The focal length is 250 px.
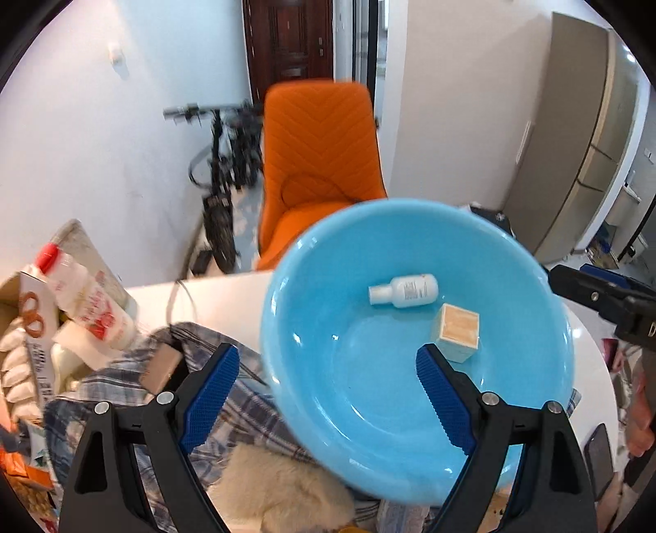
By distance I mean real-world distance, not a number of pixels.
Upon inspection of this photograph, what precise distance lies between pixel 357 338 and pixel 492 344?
0.18m

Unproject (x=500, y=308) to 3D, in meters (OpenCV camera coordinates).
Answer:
(0.217, 0.040, 0.261)

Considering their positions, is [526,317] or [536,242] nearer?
[526,317]

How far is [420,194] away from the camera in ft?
4.87

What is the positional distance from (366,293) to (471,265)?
0.14 meters

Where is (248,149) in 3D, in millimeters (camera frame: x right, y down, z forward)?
(-518, -832, 1435)

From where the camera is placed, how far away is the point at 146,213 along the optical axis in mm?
921

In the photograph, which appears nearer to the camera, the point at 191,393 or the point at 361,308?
the point at 191,393

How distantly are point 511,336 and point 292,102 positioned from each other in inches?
32.74

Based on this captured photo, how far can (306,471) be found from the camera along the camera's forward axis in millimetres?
164

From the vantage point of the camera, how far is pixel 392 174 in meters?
1.36

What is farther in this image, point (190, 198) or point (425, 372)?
point (190, 198)

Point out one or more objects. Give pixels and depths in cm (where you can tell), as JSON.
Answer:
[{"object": "orange chair", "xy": [324, 164], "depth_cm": 82.0}, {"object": "milk bottle", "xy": [88, 301]}, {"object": "plaid cloth", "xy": [254, 414], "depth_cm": 19.6}]

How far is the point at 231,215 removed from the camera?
114.6cm

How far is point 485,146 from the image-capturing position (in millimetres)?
1172

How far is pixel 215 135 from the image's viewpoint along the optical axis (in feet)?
3.02

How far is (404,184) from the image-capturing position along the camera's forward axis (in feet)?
4.65

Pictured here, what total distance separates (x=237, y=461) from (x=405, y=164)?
4.900 ft
